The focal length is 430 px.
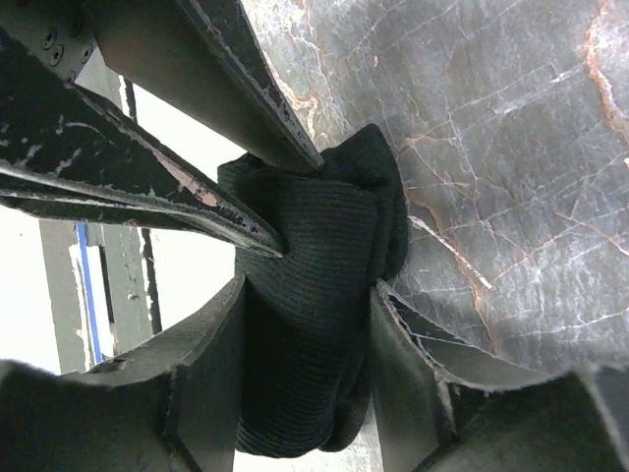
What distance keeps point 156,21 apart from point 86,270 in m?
0.21

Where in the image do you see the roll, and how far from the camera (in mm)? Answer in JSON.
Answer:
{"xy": [319, 256], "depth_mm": 124}

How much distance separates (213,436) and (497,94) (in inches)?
4.63

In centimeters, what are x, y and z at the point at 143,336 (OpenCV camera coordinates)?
(-9.7, 5.7, 24.1)

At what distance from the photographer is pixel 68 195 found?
102 millimetres

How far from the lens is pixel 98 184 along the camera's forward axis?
0.259ft

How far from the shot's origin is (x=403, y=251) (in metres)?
0.14

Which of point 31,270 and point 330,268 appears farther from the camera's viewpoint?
point 31,270

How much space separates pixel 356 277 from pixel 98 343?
0.695 feet

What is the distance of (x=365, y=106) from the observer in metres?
0.15

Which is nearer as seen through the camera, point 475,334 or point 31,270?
point 475,334

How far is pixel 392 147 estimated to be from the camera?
14.3cm

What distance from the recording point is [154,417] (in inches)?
2.32

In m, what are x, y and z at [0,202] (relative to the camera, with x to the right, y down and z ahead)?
(-0.083, -0.009, 0.111)

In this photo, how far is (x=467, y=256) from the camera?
0.436 ft

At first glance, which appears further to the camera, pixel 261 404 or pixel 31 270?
pixel 31 270

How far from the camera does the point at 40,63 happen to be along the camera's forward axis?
64 millimetres

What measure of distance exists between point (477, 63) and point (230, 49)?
0.240ft
